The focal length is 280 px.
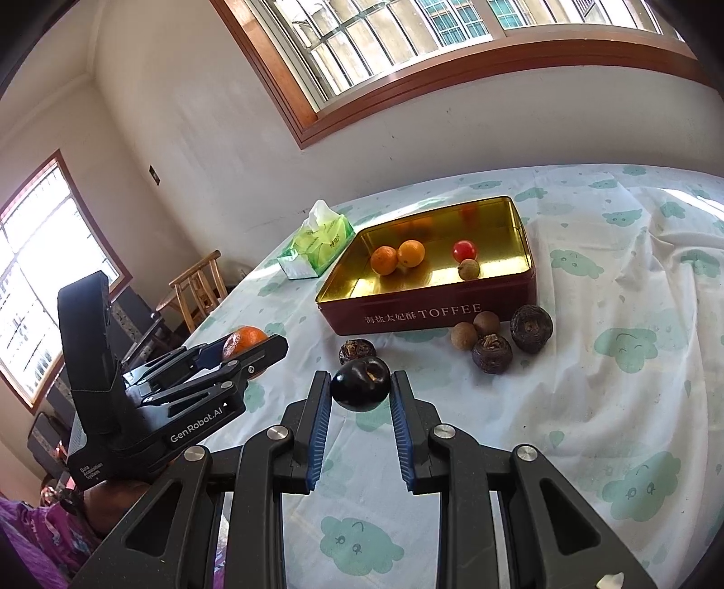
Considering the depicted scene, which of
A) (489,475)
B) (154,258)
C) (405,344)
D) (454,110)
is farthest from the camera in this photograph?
(154,258)

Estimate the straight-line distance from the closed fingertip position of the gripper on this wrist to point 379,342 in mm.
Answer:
167

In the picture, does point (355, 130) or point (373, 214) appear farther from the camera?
point (355, 130)

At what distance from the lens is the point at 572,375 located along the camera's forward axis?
6.26 inches

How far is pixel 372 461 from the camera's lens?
0.195 m

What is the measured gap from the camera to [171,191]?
183.0 cm

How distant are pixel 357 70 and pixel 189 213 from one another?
182.8 cm

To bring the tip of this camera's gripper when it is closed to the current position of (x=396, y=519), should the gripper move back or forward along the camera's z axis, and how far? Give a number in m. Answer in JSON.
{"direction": "forward", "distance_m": 0.021}

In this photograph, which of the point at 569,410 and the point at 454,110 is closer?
the point at 569,410

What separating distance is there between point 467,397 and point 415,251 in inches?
8.31

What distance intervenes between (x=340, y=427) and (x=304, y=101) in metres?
1.055

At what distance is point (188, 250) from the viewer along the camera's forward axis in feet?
8.069

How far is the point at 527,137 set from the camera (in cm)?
49.3

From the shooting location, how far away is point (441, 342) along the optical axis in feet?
0.837

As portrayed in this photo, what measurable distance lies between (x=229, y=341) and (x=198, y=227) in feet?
7.621

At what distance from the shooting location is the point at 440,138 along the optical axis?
633 millimetres

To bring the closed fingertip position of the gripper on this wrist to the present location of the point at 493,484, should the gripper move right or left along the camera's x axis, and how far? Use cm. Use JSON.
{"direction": "right", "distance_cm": 3.7}

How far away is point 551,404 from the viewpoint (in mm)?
155

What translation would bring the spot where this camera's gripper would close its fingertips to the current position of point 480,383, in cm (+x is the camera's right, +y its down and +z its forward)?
(9.4, 2.3, 7.3)

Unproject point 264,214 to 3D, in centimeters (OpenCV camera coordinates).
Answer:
(-50.6, -49.4, 134.5)

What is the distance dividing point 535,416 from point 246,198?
1535 mm

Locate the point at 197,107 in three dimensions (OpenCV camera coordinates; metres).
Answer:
(-0.844, -1.037, 0.965)

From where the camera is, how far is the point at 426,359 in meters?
0.248

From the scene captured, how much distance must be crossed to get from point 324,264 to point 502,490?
459mm

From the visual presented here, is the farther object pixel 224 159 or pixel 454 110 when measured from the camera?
pixel 224 159

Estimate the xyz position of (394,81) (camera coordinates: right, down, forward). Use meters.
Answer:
(0.090, -0.602, 0.555)

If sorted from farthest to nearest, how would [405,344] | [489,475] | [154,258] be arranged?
[154,258]
[405,344]
[489,475]
